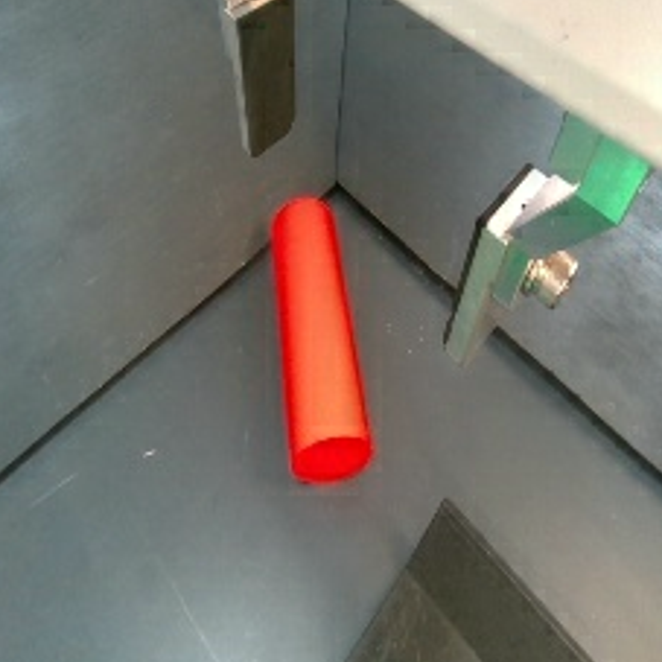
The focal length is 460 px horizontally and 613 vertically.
Prompt: I'm wondering whether the glossy red peg is less wide than 7.9 cm.
Response: yes

